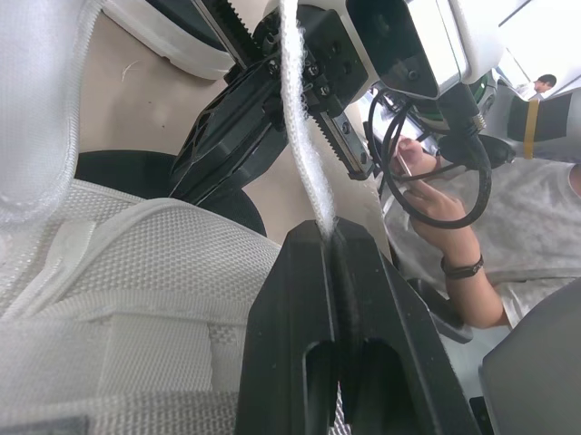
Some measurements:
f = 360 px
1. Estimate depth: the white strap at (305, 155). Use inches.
3.5 in
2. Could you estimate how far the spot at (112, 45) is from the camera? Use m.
0.204 m
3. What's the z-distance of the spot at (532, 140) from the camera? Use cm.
29.5 cm
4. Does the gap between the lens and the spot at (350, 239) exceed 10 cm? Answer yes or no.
No
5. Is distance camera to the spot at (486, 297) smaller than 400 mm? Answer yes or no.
No
